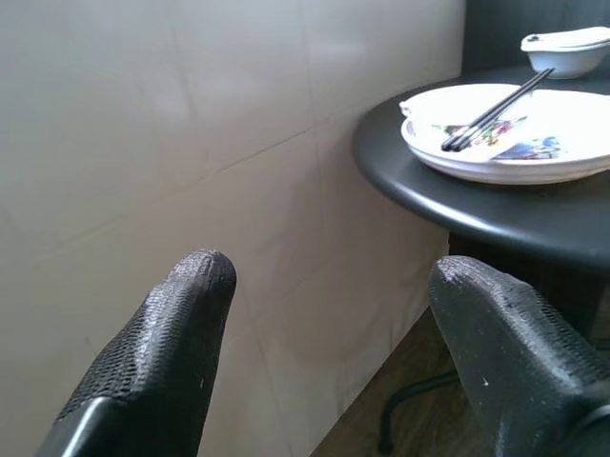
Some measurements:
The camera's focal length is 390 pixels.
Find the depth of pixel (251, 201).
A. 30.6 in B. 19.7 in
B
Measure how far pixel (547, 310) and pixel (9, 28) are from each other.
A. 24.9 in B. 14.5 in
B
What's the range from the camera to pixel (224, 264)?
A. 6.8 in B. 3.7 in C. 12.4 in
B
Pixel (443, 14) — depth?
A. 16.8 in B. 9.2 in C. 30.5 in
C
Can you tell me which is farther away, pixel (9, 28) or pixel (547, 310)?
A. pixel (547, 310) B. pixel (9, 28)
B
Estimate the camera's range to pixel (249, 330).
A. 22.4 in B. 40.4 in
A
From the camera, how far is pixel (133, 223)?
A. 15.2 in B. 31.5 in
A
